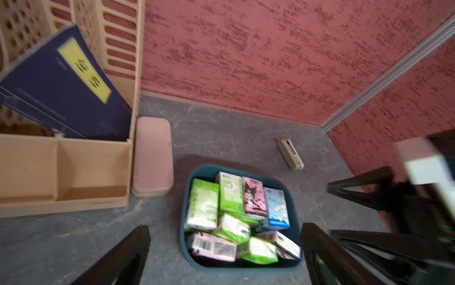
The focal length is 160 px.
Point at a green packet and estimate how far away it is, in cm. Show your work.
Location: (258, 251)
Endpoints: (237, 246), (277, 254)
Apparent span = √((277 − 237)² + (254 − 246)²) = 41 px
Real span ≈ 6.7 cm
Depth = focal length × real span / apparent span = 160 × 6.7 / 41 = 26.1 cm
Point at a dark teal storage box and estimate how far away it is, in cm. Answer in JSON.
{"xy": [206, 172], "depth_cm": 32.4}
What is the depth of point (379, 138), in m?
0.660
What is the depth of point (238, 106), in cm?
60.8
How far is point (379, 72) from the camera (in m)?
0.630
